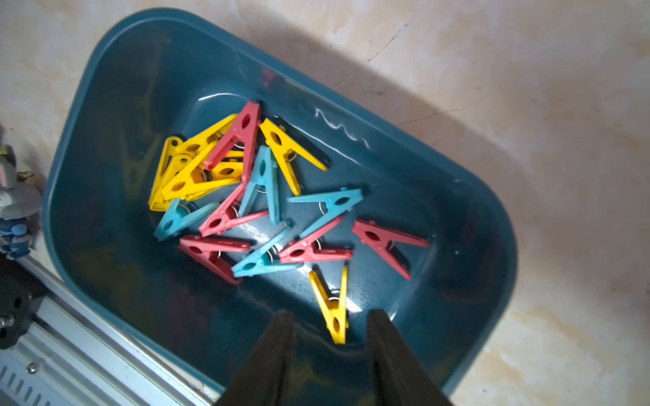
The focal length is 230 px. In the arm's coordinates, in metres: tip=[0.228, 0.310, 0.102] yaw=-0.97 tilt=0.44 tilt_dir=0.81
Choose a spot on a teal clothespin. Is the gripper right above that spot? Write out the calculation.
Teal clothespin: at (339, 202)
Where the gripper would land: (337, 265)
Error right in the image ≈ 0.001 m
Error up in the image ≈ 0.048 m
Image right, in the arm's axes = (cos(yaw), sin(yaw)) = (cos(-0.97), sin(-0.97)) = (0.565, -0.825)
Image up, in the arm's axes = (-sin(yaw), cos(yaw)) = (0.825, 0.565)
Move = error right * image right + error up * image up = 0.001 * (0.565, -0.825) + 0.048 * (0.825, 0.565) = (0.040, 0.026) m
Goal = tip + move = (0.228, 0.310) + (0.040, 0.026) = (0.268, 0.336) m
Distance to move = sqrt(0.040^2 + 0.026^2) = 0.048 m
Lined up (within 0.02 m)? 0.048 >= 0.02, so no
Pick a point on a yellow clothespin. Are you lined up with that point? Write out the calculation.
Yellow clothespin: at (283, 145)
Where the gripper would land: (337, 265)
Error right in the image ≈ -0.041 m
Error up in the image ≈ 0.086 m
Image right, in the arm's axes = (cos(yaw), sin(yaw)) = (cos(-0.97), sin(-0.97)) = (0.565, -0.825)
Image up, in the arm's axes = (-sin(yaw), cos(yaw)) = (0.825, 0.565)
Move = error right * image right + error up * image up = -0.041 * (0.565, -0.825) + 0.086 * (0.825, 0.565) = (0.048, 0.082) m
Goal = tip + move = (0.228, 0.310) + (0.048, 0.082) = (0.276, 0.392) m
Distance to move = sqrt(0.048^2 + 0.082^2) = 0.095 m
Lined up (within 0.02 m)? 0.095 >= 0.02, so no
